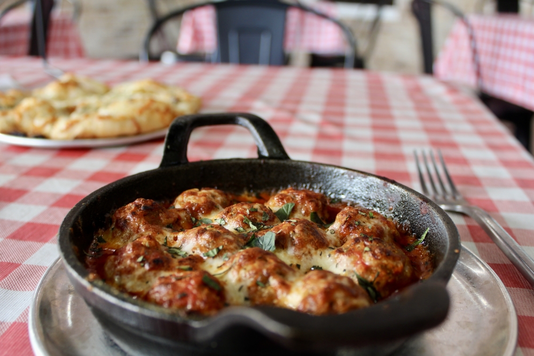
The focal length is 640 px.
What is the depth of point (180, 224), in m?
0.297
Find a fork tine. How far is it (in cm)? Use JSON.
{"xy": [448, 177], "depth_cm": 41.1}
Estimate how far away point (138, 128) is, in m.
0.497
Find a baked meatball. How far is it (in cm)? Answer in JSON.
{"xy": [146, 222], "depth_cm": 28.4}
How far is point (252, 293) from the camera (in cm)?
23.9
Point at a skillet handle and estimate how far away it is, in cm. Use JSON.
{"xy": [207, 120], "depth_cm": 34.2}
